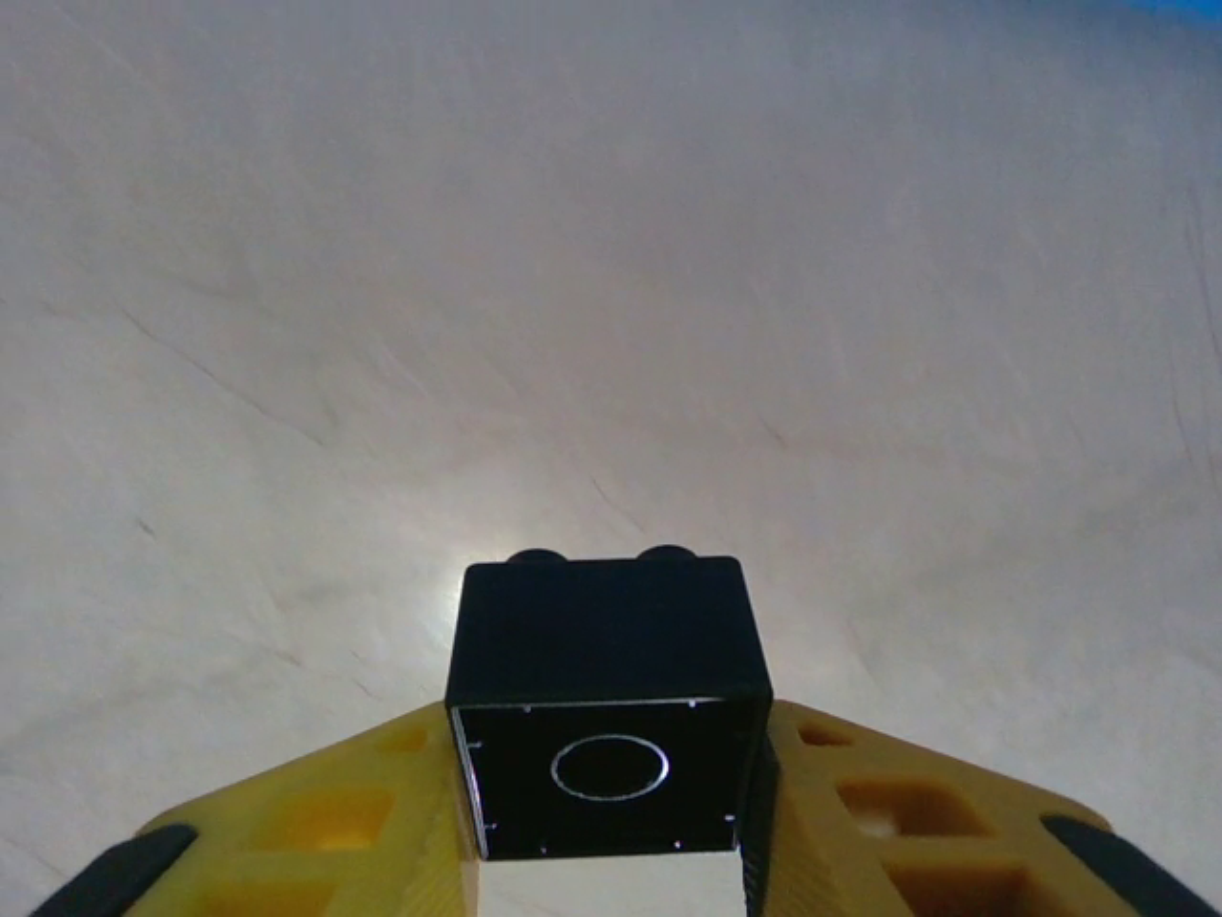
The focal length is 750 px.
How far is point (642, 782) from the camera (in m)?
0.082
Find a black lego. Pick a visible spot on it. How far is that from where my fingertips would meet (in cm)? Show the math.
Where the fingertips would meet: pixel (614, 744), depth ≈ 9.3 cm
Black lego: pixel (610, 677), depth ≈ 7.8 cm
Forward = object depth − fingertip depth = 7.8 − 9.3 = -1.5 cm
Right of the fingertips ≈ -0.1 cm
Down from the fingertips ≈ -1.3 cm
Straight-line distance = √(forward² + right² + down²) = √((-1.5)² + (-0.1)² + (-1.3)²) = 2.0 cm
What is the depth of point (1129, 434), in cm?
16.1
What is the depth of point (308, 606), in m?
0.206
